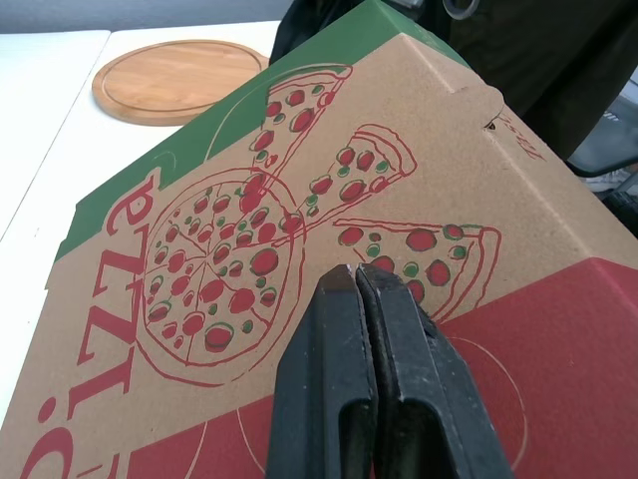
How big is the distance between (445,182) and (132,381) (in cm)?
11.9

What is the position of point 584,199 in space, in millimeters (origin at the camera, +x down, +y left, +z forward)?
(-12, -74, 109)

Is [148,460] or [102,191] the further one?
[102,191]

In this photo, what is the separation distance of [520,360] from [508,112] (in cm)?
8.4

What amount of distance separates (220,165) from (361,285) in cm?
10.8

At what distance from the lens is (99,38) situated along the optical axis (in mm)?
523

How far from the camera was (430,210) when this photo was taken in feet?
0.351

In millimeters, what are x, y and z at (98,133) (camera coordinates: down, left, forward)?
(-102, 212, 370)

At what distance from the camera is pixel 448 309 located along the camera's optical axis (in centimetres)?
9.3

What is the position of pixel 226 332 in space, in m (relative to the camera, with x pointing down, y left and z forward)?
(0.029, 0.029, 0.122)

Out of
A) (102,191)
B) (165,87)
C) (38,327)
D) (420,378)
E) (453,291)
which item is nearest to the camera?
(420,378)

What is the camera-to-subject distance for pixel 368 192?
0.121 metres

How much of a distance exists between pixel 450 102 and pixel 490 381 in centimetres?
8.1

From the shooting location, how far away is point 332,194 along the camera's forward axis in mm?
128

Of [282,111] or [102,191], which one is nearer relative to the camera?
[282,111]

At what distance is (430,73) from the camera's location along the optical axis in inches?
5.08

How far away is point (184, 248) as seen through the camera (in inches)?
6.10

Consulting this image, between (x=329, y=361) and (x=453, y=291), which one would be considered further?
(x=453, y=291)

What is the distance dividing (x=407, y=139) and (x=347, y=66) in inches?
2.10

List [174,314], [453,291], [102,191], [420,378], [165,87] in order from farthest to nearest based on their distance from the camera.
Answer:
1. [165,87]
2. [102,191]
3. [174,314]
4. [453,291]
5. [420,378]

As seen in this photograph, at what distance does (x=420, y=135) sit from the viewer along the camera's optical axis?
4.73 inches

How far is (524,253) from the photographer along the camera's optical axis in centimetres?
9.0
